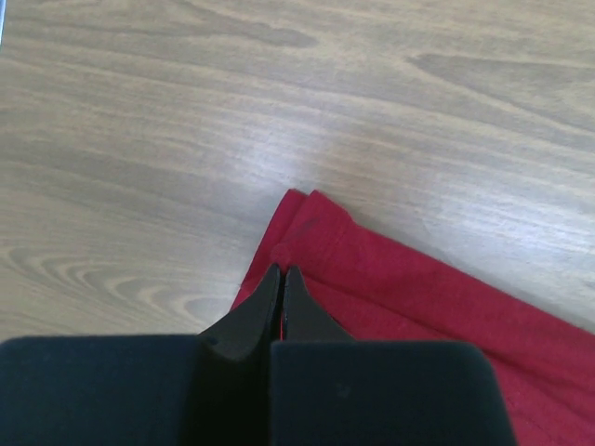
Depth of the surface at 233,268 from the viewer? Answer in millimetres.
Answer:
Estimated at 215 millimetres.
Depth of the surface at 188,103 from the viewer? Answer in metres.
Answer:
0.204 metres, roughly.
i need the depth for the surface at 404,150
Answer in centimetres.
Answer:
It's roughly 19.7 centimetres from the lens.
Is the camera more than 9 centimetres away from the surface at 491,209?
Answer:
yep
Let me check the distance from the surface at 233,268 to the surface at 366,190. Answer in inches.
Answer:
Close to 3.5 inches.
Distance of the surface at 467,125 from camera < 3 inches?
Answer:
nope
